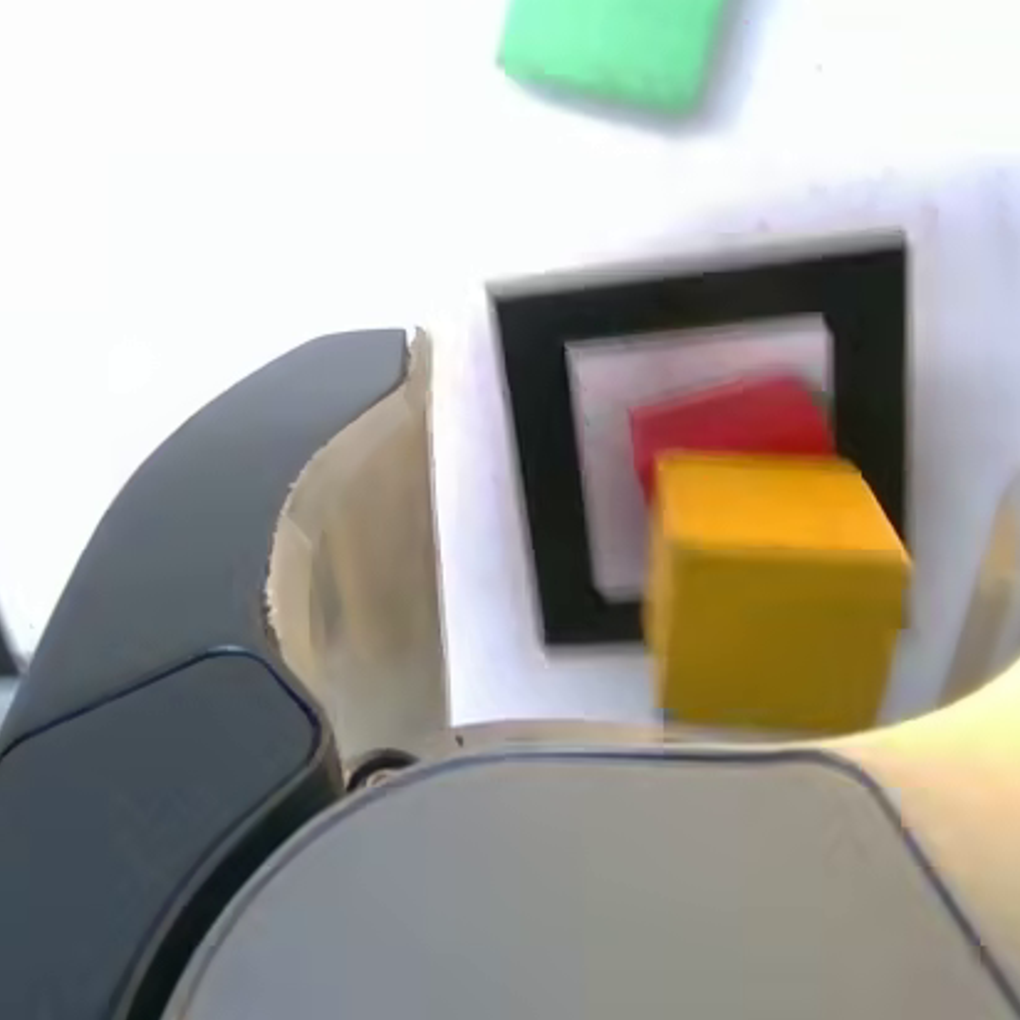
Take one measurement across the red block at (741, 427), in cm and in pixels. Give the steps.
True size: about 4.3 cm
Endpoints: (634, 455), (821, 407)
Size in the image = sqrt((821 - 634)^2 + (455 - 407)^2) = 193 px
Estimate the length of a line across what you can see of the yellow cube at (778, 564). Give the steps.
True size: about 5.4 cm
Endpoints: (767, 726), (786, 459)
Size in the image = sqrt((786 - 767)^2 + (726 - 459)^2) = 268 px
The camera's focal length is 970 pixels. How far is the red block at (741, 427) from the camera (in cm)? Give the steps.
Depth = focal length * true size / size in the image = 970 * 4.3 / 193 = 21.6 cm
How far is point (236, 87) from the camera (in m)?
0.235
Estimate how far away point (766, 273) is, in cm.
22.9
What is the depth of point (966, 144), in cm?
21.2
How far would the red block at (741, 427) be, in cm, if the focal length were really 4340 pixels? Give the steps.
Depth = focal length * true size / size in the image = 4340 * 4.3 / 193 = 96.7 cm
